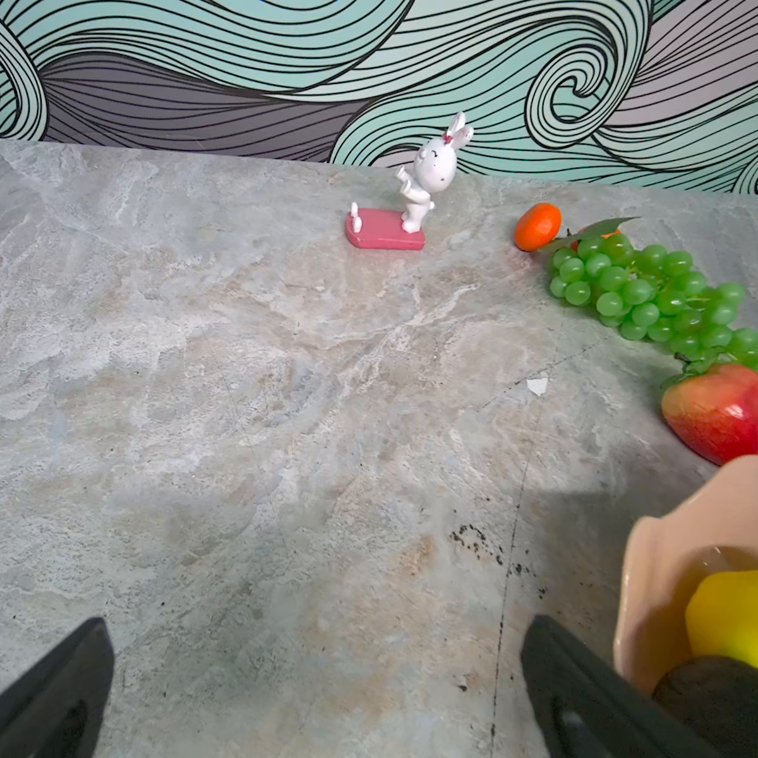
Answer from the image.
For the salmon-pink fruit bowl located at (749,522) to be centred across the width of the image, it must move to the left.
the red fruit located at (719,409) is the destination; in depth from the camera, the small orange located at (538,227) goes closer
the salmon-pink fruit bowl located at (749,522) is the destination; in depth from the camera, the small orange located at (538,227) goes closer
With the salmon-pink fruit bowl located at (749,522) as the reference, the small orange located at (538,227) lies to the left in the picture.
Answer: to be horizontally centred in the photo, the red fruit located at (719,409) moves left.
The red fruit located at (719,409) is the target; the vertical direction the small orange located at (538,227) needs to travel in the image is down.
